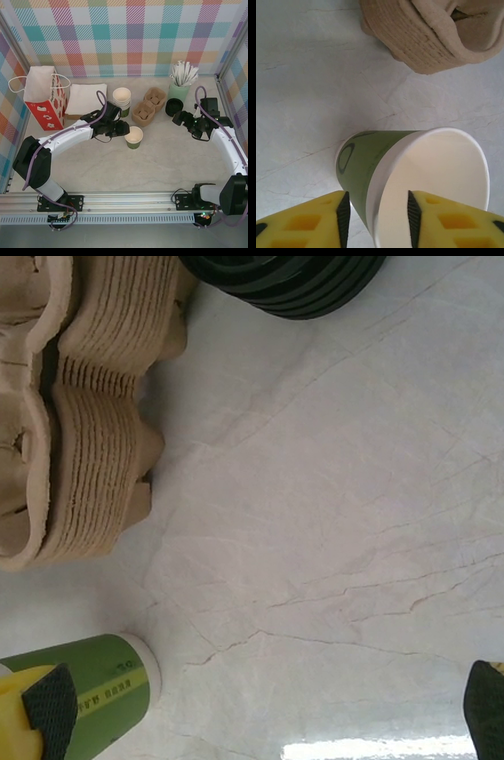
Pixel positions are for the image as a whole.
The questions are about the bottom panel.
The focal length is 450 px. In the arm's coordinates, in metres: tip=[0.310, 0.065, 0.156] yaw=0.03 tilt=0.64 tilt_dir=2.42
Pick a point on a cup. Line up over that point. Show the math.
Cup: pixel (108, 686)
Spot straight below the gripper: (411, 578)
Gap right in the picture ≈ -0.168 m
Gap up in the picture ≈ -0.071 m
Picture right, in the arm's axes = (cos(yaw), sin(yaw)) = (cos(0.03), sin(0.03)) = (1.000, 0.030)
Picture up, in the arm's axes = (-sin(yaw), cos(yaw)) = (-0.030, 1.000)
Move = gap right × picture right + gap up × picture up = -0.168 × (1.000, 0.030) + (-0.071) × (-0.030, 1.000) = (-0.166, -0.076) m
New position = tip + move = (0.310, 0.065) + (-0.166, -0.076) = (0.144, -0.011) m
Length of the move = √((-0.166)² + (-0.076)²) = 0.183 m
Lined up already (within 0.02 m)? 0.183 ≥ 0.02, so no
